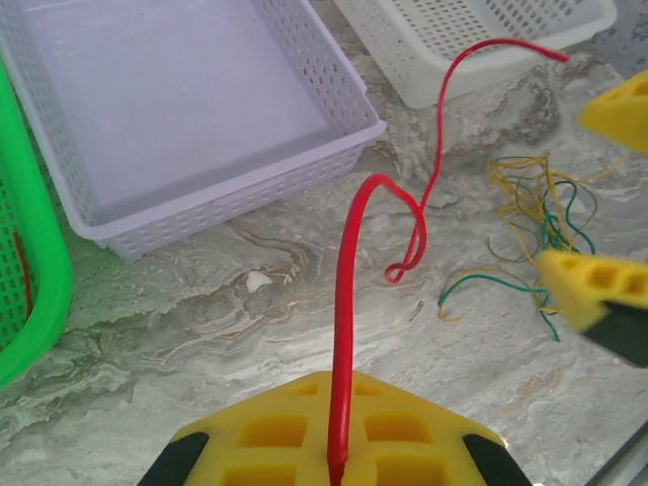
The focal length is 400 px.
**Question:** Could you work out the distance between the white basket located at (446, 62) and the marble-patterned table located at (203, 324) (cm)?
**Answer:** 30.8

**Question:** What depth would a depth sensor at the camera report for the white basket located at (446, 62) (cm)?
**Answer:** 34.6

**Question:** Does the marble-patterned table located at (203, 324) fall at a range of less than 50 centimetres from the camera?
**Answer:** yep

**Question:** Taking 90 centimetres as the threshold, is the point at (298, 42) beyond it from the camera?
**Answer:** nope

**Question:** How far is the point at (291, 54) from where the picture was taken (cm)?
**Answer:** 43.5

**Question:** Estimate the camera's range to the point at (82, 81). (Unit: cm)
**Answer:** 39.3

